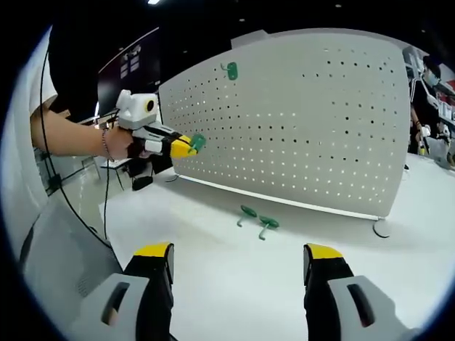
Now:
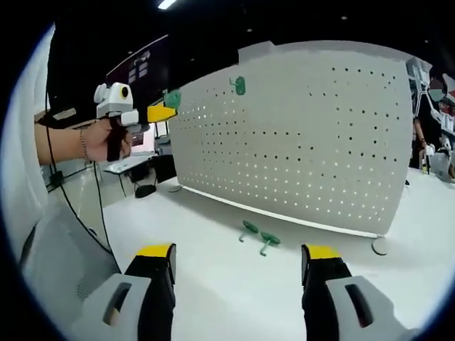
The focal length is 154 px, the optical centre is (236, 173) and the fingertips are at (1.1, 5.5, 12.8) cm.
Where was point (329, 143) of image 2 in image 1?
[325, 123]
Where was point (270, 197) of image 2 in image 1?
[267, 181]
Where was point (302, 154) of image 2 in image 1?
[298, 135]
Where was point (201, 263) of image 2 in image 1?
[200, 251]
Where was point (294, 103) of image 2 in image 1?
[288, 85]
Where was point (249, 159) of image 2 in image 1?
[244, 143]
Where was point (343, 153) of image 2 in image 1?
[340, 133]
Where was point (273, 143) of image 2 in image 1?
[268, 125]
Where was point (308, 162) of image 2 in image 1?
[304, 143]
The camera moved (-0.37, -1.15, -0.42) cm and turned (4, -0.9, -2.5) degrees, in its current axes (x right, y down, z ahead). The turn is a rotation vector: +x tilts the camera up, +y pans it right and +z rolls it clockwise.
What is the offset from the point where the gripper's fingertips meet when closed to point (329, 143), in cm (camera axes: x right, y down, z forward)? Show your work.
Same point in image 1: (325, 123)
Lens distortion: too large to triangulate
Depth by eye ≈ 24.6 cm
Right of the camera ≈ 17.4 cm
Down from the camera ≈ -5.7 cm
Offset = (right, down, depth) - fingertips = (17.4, -5.7, 24.6) - (1.1, 5.5, 12.8) = (16.3, -11.2, 11.8) cm
Is that point where the fingertips would close? no
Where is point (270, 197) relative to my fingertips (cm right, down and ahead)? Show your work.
Same point in image 1: (267, 181)
Lens distortion: small
Corrected for the turn = (267, 181) rotated by (-4, 0.9, 2.5) degrees = (269, 193)
Shift in y = 193 - 197 = -4 px, too small to triangulate
Depth by eye ≈ 36.5 cm
Right of the camera ≈ 8.3 cm
Down from the camera ≈ 5.8 cm
Offset = (right, down, depth) - fingertips = (8.3, 5.8, 36.5) - (1.1, 5.5, 12.8) = (7.2, 0.3, 23.7) cm
Is that point where the fingertips would close? no
